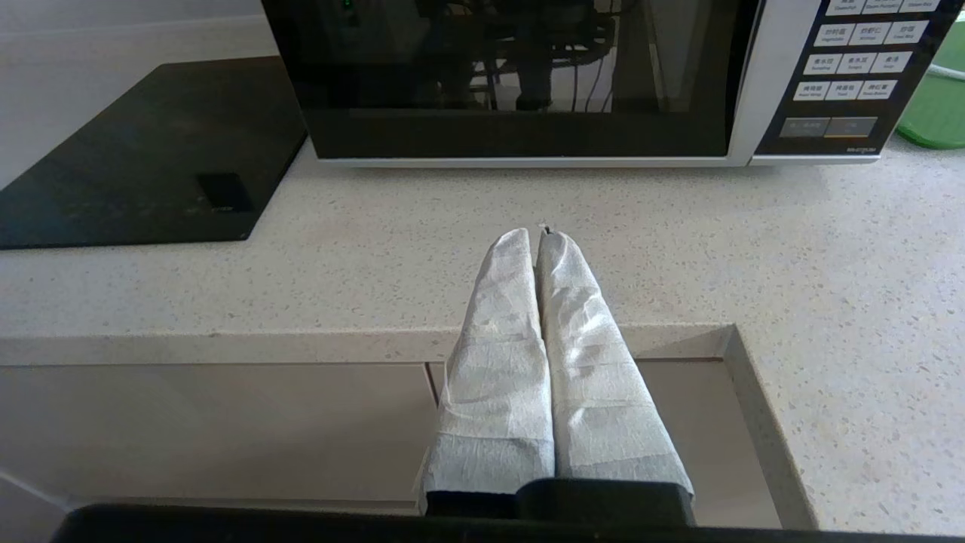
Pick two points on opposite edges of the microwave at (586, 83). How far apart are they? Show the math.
True size ~ 50.4 cm
Endpoints: (292, 83), (917, 83)
Size in the image = 917 - 292 = 625 px
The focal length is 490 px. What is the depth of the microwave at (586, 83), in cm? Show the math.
Distance from the camera = focal length * true size / size in the image = 490 * 50.4 / 625 = 39.5 cm
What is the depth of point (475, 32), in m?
0.383
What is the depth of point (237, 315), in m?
0.383
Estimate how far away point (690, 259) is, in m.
0.386
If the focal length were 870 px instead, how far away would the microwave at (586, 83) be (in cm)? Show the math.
Distance from the camera = focal length * true size / size in the image = 870 * 50.4 / 625 = 70.2 cm
